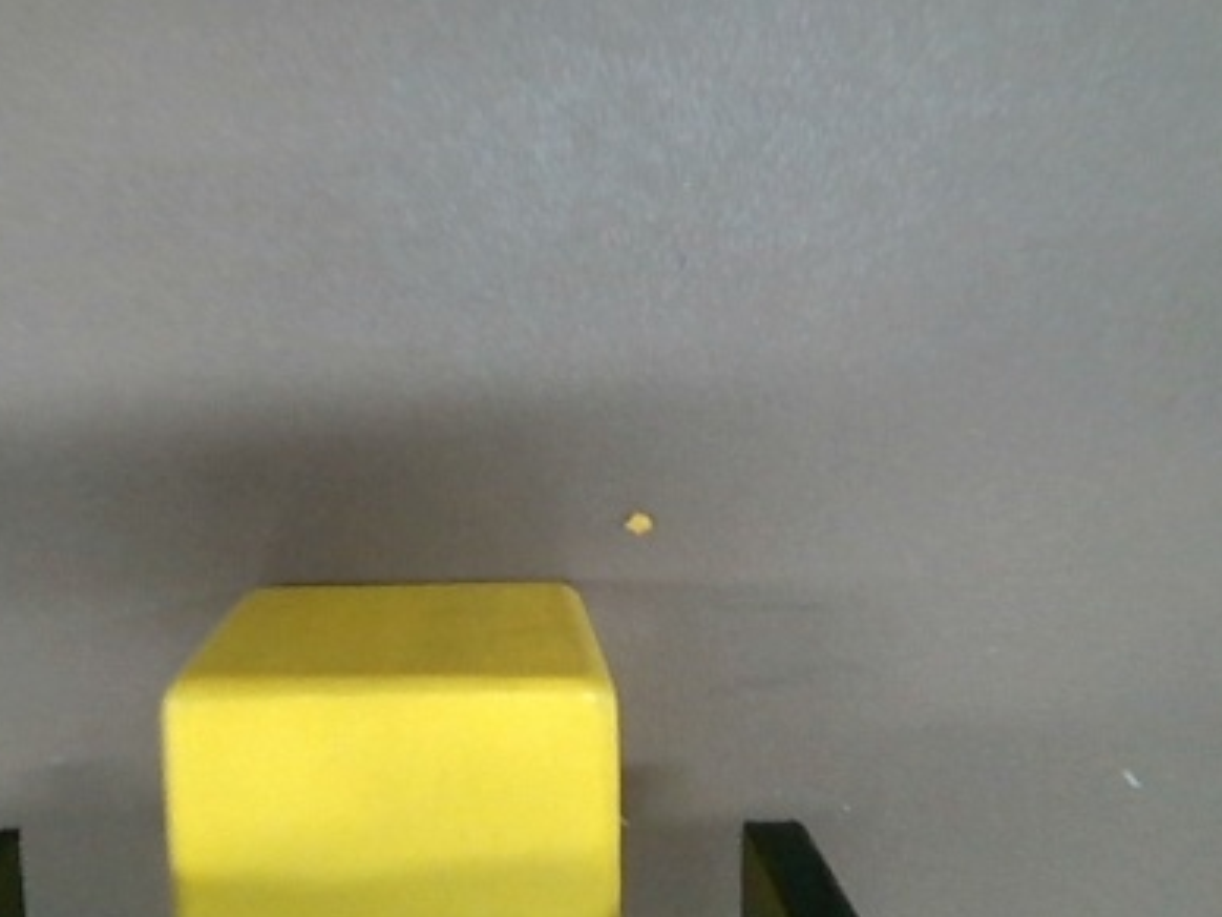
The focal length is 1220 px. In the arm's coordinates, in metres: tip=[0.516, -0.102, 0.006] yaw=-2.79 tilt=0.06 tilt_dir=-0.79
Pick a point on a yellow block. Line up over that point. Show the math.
Yellow block: pixel (388, 754)
Going straight down, the gripper lands at: (384, 848)
Error right in the image ~ 0.004 m
Error up in the image ~ 0.025 m
Image right, in the arm's axes = (cos(yaw), sin(yaw)) = (cos(-2.79), sin(-2.79)) = (-0.939, -0.344)
Image up, in the arm's axes = (-sin(yaw), cos(yaw)) = (0.344, -0.939)
Move = error right * image right + error up * image up = 0.004 * (-0.939, -0.344) + 0.025 * (0.344, -0.939) = (0.005, -0.025) m
Target = tip + move = (0.516, -0.102) + (0.005, -0.025) = (0.521, -0.127) m
Distance to move = sqrt(0.005**2 + (-0.025)**2) = 0.025 m
Lined up before the move (within 0.02 m)? 0.025 >= 0.02, so no
